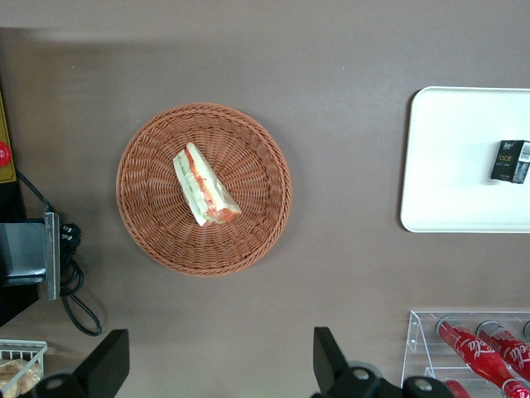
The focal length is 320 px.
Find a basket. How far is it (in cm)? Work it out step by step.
Position in the image: (150, 215)
Endpoints: (116, 189), (291, 189)
Size in pixels = 291 - 116 = 175 px
True size ≈ 29.3 cm
Depth = focal length * true size / size in pixels = 320 * 29.3 / 175 = 53.6 cm
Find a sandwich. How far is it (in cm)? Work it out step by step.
Position in the image: (204, 186)
Endpoints: (185, 199), (216, 177)
Size in pixels = sqrt((216 - 185)^2 + (199 - 177)^2) = 38 px
True size ≈ 5.9 cm
Depth = focal length * true size / size in pixels = 320 * 5.9 / 38 = 49.7 cm
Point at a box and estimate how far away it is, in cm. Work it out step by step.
Position in the image: (513, 160)
Endpoints: (508, 181), (515, 140)
Size in pixels = sqrt((515 - 508)^2 + (181 - 140)^2) = 42 px
True size ≈ 7.2 cm
Depth = focal length * true size / size in pixels = 320 * 7.2 / 42 = 54.9 cm
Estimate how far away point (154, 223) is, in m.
0.583
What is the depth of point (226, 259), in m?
0.579
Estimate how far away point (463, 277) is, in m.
0.644
